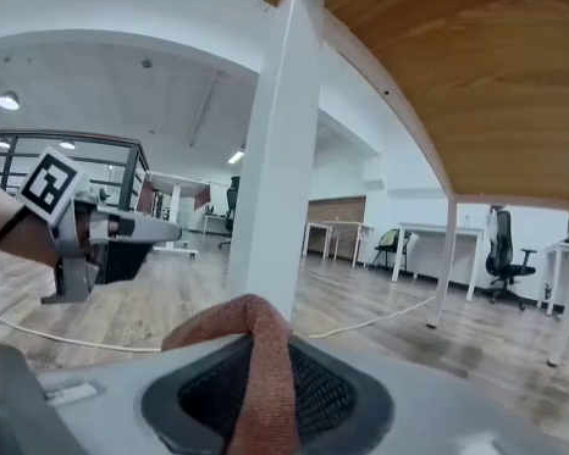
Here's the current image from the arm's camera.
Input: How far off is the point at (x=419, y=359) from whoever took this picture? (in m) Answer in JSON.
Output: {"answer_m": 0.469}
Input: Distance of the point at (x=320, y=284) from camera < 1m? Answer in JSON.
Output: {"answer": false}
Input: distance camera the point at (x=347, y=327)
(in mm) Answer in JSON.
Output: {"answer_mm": 700}
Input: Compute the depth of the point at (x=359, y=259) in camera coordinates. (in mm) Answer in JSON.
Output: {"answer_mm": 3258}
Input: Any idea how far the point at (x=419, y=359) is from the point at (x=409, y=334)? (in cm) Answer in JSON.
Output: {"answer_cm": 21.4}
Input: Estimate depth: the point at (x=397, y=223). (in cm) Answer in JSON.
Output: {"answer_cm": 292.0}
